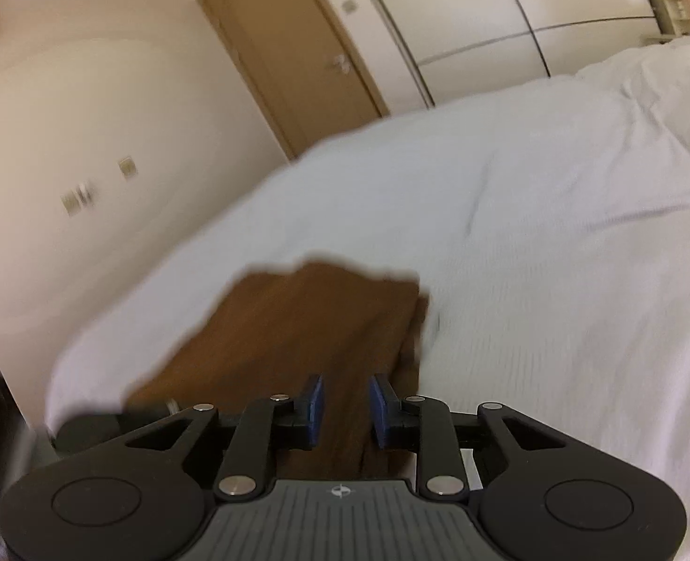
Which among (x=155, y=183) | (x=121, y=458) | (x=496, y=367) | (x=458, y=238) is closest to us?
(x=121, y=458)

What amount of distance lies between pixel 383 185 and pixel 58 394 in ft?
2.551

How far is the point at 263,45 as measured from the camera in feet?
6.722

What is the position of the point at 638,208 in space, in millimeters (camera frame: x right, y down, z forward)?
(311, -84, 269)

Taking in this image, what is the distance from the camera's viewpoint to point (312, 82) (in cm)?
210.7

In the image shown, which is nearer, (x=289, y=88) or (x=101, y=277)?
(x=101, y=277)

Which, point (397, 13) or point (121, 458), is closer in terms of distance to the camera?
point (121, 458)

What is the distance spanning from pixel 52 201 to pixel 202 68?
4.727 ft

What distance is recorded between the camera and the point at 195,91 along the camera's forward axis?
205.1 centimetres

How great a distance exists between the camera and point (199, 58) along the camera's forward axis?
2043 mm

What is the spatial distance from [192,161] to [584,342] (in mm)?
2353

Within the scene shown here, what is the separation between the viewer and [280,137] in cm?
248.3

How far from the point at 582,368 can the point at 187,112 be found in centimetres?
252.7

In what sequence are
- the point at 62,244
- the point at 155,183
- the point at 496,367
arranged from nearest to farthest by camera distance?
the point at 496,367, the point at 62,244, the point at 155,183

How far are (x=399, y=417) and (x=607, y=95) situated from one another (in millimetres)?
818

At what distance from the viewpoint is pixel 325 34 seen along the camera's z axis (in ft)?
6.120

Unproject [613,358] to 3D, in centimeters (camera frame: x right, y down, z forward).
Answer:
(16.2, 4.3, 16.1)

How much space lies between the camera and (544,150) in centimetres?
47.6

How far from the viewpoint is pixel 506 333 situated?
0.223 m

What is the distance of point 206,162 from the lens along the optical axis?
214.3 centimetres

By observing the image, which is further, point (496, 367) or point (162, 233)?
point (162, 233)

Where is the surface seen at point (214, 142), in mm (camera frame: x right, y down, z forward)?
(-903, -977, 2194)

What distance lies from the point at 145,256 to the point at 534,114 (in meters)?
1.963
